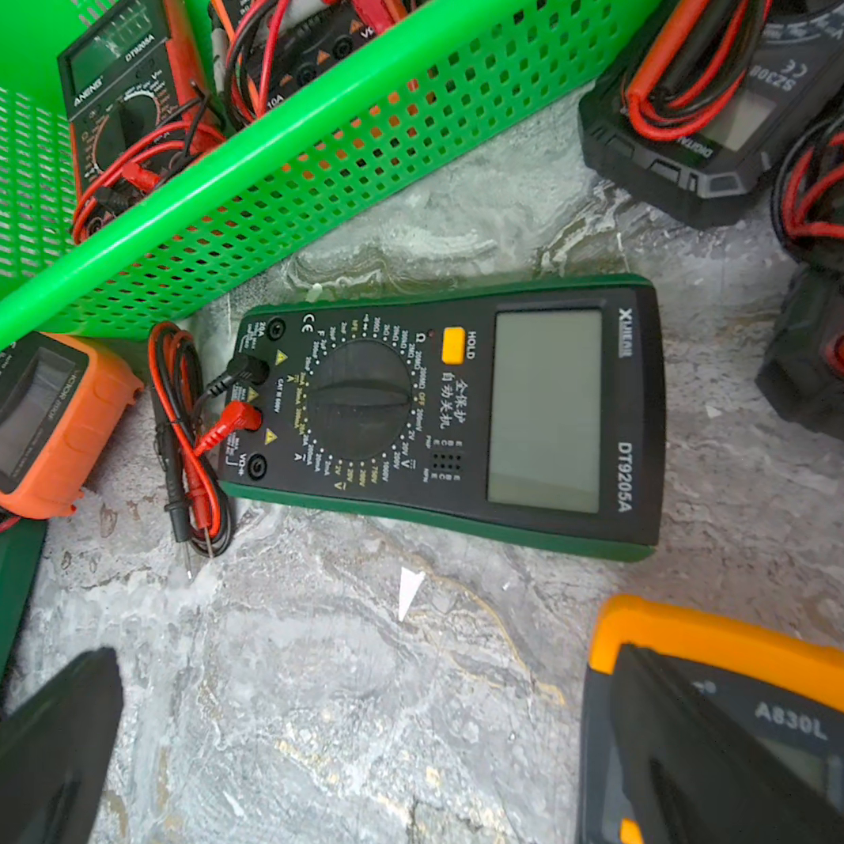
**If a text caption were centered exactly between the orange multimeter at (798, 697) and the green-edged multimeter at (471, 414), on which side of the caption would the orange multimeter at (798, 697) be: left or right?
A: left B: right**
B

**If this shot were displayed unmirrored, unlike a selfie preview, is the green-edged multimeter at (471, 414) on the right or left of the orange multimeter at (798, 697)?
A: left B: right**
A

